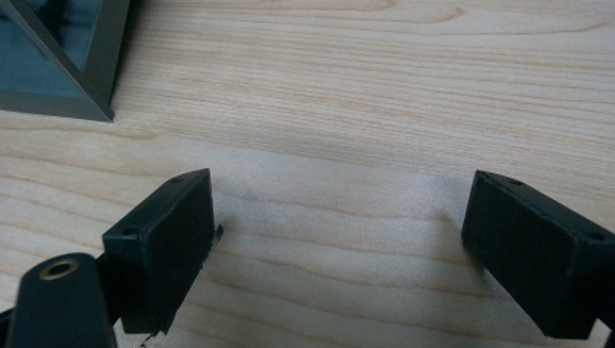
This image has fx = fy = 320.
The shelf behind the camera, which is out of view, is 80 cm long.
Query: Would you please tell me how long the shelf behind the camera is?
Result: The shelf behind the camera is 80 cm long.
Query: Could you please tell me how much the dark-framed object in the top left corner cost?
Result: Sorry, I can't tell its price.
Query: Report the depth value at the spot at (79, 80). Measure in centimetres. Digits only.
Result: 10.6
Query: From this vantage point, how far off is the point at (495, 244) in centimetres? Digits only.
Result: 7.8
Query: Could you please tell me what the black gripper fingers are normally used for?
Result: They are normally used for grasping and holding objects.
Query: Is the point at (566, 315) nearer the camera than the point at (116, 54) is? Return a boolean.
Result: True
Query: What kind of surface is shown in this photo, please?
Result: A pale surface with wood grain.
